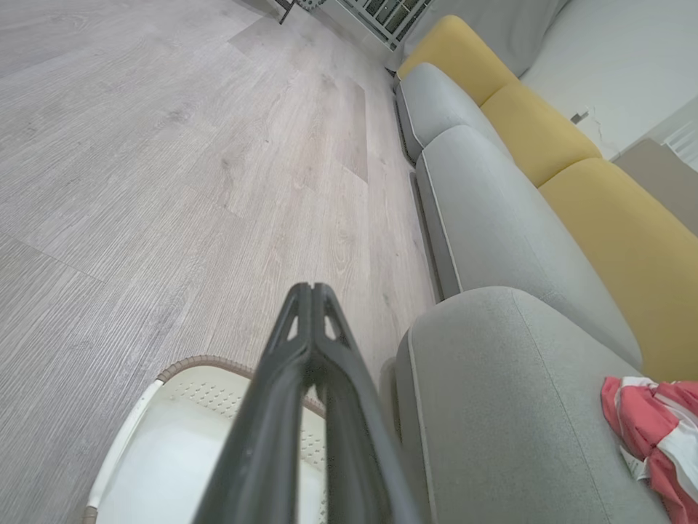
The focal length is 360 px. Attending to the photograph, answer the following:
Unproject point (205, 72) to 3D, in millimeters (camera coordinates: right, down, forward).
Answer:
(-463, -613, 1083)

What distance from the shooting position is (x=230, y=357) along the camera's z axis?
58.5 cm

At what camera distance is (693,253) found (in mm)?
1229

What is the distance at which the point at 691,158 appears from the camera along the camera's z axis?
196.1 cm

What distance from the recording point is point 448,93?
2003mm

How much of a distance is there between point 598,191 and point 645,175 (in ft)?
1.400

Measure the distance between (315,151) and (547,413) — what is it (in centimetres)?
104.4

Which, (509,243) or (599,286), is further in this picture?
(599,286)

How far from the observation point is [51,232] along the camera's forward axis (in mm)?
499

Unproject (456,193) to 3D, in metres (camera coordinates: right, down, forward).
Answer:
(0.403, -0.263, 1.373)

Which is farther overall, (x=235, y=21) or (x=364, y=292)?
(x=235, y=21)

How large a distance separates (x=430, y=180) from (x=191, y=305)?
4.062ft

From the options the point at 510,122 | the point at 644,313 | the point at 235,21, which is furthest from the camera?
the point at 510,122

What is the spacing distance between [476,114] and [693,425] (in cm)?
195.8

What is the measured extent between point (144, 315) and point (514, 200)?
3.710ft

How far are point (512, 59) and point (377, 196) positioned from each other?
2.666 m

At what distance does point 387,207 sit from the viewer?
138.3 cm

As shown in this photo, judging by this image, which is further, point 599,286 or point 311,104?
point 311,104

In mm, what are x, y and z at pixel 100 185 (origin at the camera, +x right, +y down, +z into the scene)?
(-452, -138, 601)

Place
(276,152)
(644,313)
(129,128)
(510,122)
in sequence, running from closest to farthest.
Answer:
(129,128), (276,152), (644,313), (510,122)

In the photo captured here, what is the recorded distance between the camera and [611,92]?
88.44 inches

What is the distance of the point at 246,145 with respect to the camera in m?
0.991

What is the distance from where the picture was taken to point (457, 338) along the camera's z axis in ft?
2.175
